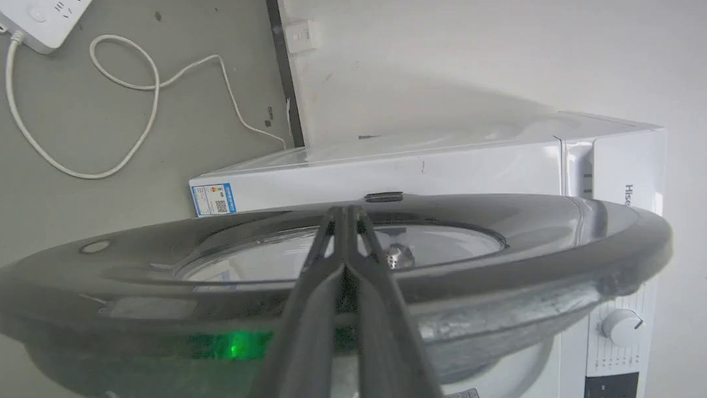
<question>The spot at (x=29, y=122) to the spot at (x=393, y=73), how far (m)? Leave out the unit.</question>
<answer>0.919</answer>
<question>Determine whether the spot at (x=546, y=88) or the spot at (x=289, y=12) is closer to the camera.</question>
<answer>spot at (x=546, y=88)</answer>
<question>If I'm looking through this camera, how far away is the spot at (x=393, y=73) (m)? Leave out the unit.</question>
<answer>1.060</answer>
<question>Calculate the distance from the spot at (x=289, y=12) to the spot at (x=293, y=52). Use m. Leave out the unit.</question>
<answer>0.145</answer>
